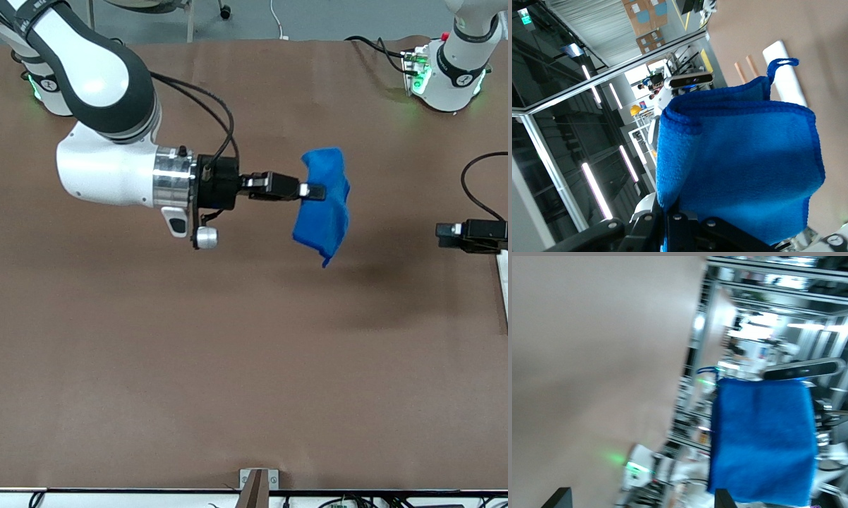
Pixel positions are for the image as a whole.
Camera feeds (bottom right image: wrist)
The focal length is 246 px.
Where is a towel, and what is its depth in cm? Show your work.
Location: (761, 440)
Edge pixels: (761, 502), (767, 380)
Apparent size = sqrt((767 - 761)^2 + (502 - 380)^2) = 122 px
Real size ≈ 13.8 cm
Distance = focal length * real size / apparent size = 246 * 13.8 / 122 = 27.8 cm
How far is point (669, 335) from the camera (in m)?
1.167
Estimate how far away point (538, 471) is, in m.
0.546
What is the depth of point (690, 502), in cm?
100.1
